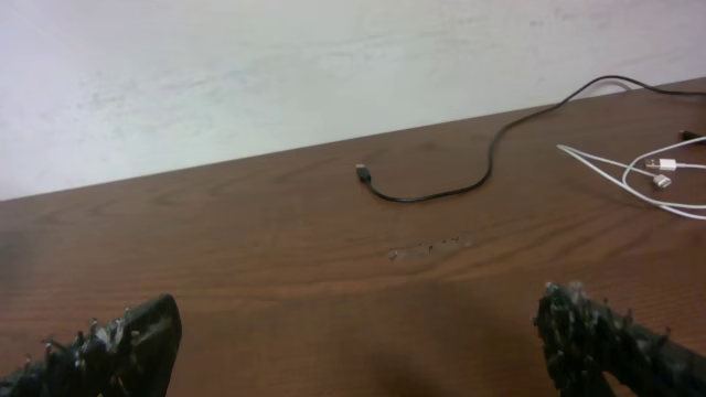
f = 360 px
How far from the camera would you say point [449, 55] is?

roughly 551 mm

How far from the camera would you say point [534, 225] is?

roughly 358 mm

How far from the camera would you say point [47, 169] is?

roughly 649 mm

